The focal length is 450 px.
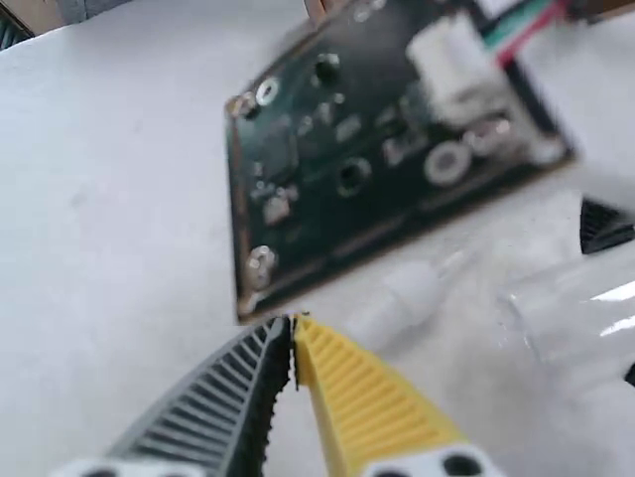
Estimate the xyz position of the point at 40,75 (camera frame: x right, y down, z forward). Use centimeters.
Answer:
(-26.5, -15.7, 42.7)

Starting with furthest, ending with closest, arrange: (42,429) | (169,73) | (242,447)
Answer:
(169,73)
(42,429)
(242,447)

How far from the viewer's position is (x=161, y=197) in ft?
1.004

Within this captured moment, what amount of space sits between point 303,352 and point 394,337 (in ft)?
0.294

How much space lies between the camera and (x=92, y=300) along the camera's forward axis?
0.280m

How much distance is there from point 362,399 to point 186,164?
254 millimetres

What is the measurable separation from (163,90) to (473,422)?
0.319 metres

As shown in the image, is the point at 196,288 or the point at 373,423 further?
the point at 196,288

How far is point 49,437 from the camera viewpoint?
0.240 metres

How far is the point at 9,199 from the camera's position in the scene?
35.1cm

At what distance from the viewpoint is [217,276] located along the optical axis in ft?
0.865

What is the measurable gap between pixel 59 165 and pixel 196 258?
0.546ft

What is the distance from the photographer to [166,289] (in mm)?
270

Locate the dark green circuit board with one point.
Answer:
(377, 149)

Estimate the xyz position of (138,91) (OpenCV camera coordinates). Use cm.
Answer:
(-14.7, -12.0, 36.5)

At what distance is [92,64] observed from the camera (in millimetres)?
407

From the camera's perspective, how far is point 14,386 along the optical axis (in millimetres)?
263
